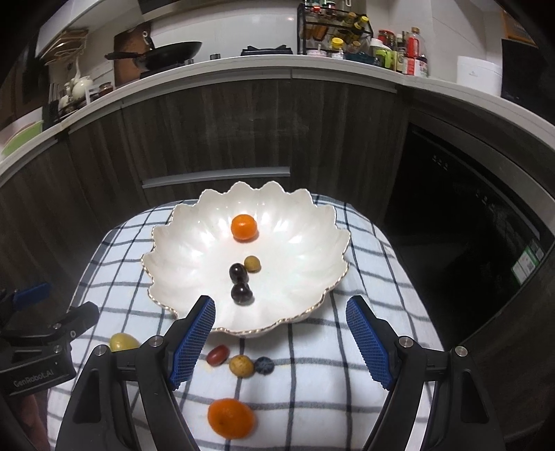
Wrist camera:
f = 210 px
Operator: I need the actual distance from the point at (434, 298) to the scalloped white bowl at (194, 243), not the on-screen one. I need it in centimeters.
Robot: Somewhere around 66.1 cm.
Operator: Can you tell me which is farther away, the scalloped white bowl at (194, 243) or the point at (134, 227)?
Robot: The point at (134, 227) lies farther out.
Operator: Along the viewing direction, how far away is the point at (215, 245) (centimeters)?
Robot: Its depth is about 35.2 cm.
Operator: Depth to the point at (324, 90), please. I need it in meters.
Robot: 0.528 m from the camera.
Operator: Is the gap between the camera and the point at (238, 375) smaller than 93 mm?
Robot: no
